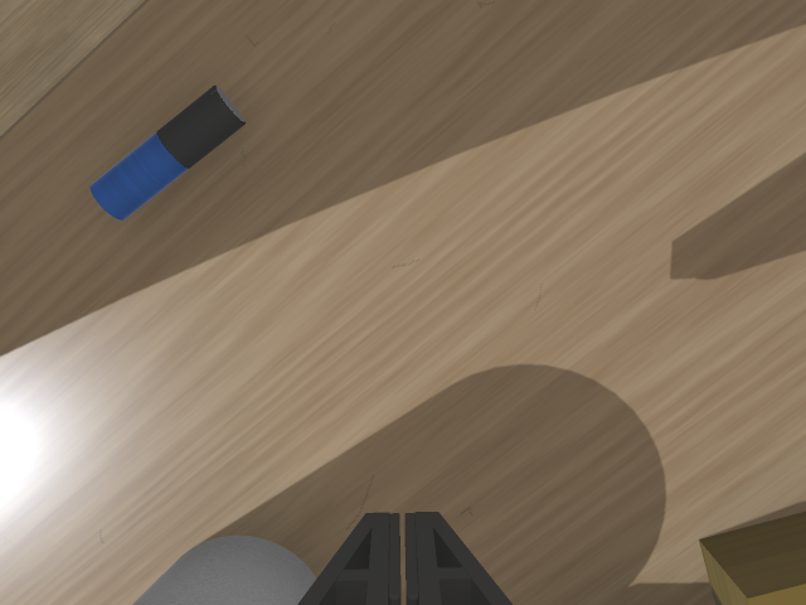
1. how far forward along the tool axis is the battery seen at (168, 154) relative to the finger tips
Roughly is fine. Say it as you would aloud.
eighty-nine millimetres
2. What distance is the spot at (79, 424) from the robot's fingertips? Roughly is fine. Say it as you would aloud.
one hundred fifty millimetres
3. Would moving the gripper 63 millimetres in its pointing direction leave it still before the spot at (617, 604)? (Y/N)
Y
